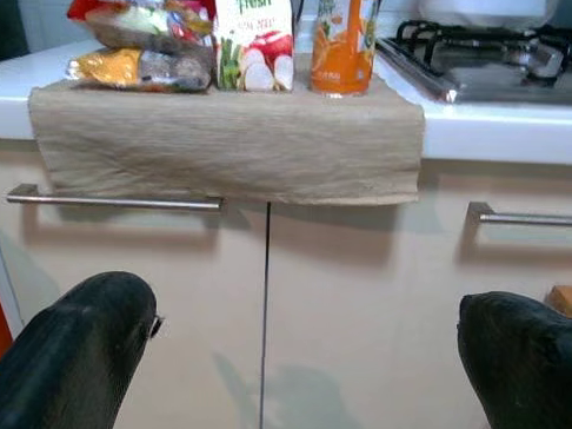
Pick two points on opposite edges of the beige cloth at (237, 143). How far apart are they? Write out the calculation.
Physical size ≈ 34.4 cm
Edges: (37, 143), (423, 143)
Size in the image = 423 − 37 = 386 px
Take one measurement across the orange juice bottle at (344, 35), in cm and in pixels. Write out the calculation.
Physical size ≈ 5.4 cm
Edges: (316, 32), (374, 39)
Size in the image = √((374 − 316)² + (39 − 32)²) = 58 px
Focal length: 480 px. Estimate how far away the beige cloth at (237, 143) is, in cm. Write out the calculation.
Distance from the camera = focal length × physical size ÷ size in the image = 480 × 34.4 ÷ 386 = 42.8 cm
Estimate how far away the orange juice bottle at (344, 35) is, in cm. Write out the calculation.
Distance from the camera = focal length × physical size ÷ size in the image = 480 × 5.4 ÷ 58 = 44.7 cm
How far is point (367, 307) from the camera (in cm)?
52.2
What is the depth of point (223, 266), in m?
0.510
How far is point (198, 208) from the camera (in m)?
0.448
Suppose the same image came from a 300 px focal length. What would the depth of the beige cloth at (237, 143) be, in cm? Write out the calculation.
Distance from the camera = focal length × physical size ÷ size in the image = 300 × 34.4 ÷ 386 = 26.7 cm
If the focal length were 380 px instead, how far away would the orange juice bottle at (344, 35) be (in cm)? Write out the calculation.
Distance from the camera = focal length × physical size ÷ size in the image = 380 × 5.4 ÷ 58 = 35.4 cm
